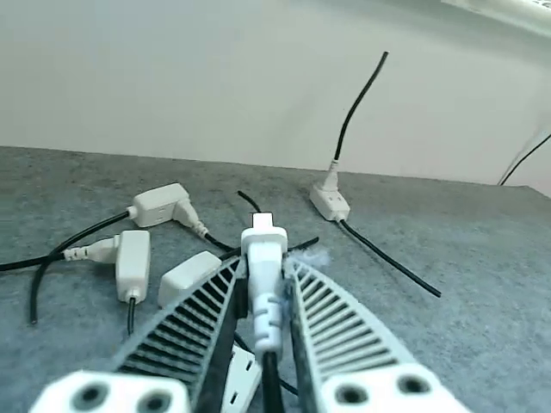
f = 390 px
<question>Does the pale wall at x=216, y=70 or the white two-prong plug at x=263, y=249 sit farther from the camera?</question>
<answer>The pale wall</answer>
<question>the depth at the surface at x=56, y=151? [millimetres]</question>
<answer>435 millimetres</answer>
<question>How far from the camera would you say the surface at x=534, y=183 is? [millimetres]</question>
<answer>750 millimetres</answer>
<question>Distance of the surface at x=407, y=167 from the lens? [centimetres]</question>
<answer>63.5 centimetres</answer>
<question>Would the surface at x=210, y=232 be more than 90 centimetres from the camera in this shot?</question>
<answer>No</answer>
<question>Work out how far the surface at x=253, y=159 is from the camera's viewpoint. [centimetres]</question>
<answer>53.4 centimetres</answer>
